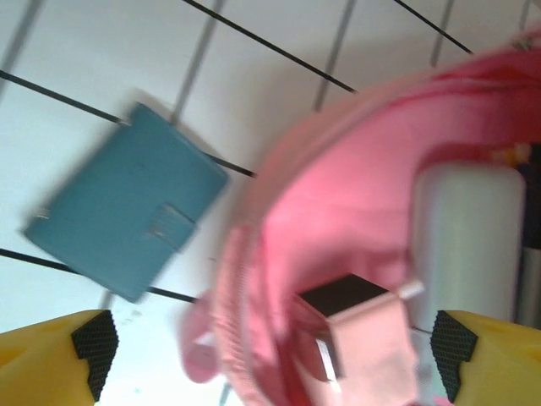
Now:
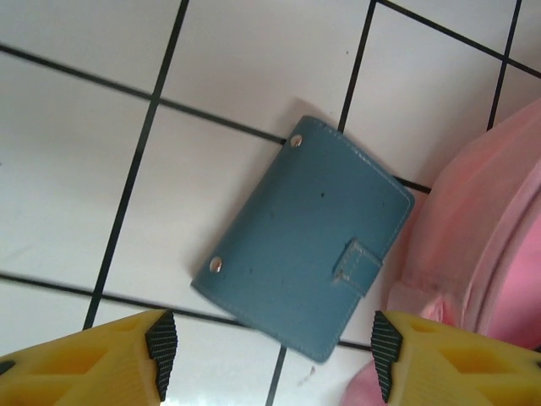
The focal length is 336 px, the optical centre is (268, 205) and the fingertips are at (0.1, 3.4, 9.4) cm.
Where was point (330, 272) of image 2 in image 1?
[144, 228]
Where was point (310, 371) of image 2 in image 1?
[132, 313]
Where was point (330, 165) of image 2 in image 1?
[151, 142]
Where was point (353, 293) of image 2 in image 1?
[166, 248]
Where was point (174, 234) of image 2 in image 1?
[11, 189]
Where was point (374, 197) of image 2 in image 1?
[188, 170]
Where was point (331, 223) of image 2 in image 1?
[148, 188]
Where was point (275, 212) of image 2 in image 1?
[97, 175]
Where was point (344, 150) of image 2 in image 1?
[163, 131]
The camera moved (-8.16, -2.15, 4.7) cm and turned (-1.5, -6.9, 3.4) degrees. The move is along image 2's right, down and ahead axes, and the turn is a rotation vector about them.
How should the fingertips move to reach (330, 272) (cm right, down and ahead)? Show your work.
Same point in image 1: (144, 228)
Lens distortion: small
Corrected for the turn = (144, 228) rotated by (1.5, 6.9, -3.4) degrees = (190, 224)
Parallax in x = 190 - 330 = -140 px
Pixels from centre = 190 - 268 = -78 px
Depth = (focal length * move right - pixels from centre * move ahead) / parallax = (336 * (-8.16) - (-78) * 4.7) / (-140) = (-2741.76 - (-366.6)) / (-140) = -2375.16 / (-140) = 17.0 cm
Right of the camera = (x - centre x) * depth / focal length = (330 - 268) * 17.0 / 336 = 3.1 cm
Down from the camera = (y - centre y) * depth / focal length = (272 - 205) * 17.0 / 336 = 3.4 cm
Offset = (right, down, depth) - fingertips = (3.1, 3.4, 17.0) - (0.1, 3.4, 9.4) = (3.0, 0.0, 7.6) cm
Between the fingers? no
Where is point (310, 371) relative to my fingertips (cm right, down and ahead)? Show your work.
Same point in image 1: (132, 313)
Lens distortion: small
Corrected for the turn = (132, 313) rotated by (1.5, 6.9, -3.4) degrees = (184, 306)
Parallax in x = 184 - 310 = -126 px
Pixels from centre = 184 - 268 = -84 px
Depth = (focal length * move right - pixels from centre * move ahead) / parallax = (336 * (-8.16) - (-84) * 4.7) / (-126) = (-2741.76 - (-394.8)) / (-126) = -2346.96 / (-126) = 18.6 cm
Right of the camera = (x - centre x) * depth / focal length = (310 - 268) * 18.6 / 336 = 2.3 cm
Down from the camera = (y - centre y) * depth / focal length = (371 - 205) * 18.6 / 336 = 9.2 cm
Offset = (right, down, depth) - fingertips = (2.3, 9.2, 18.6) - (0.1, 3.4, 9.4) = (2.2, 5.8, 9.2) cm
Between the fingers? no
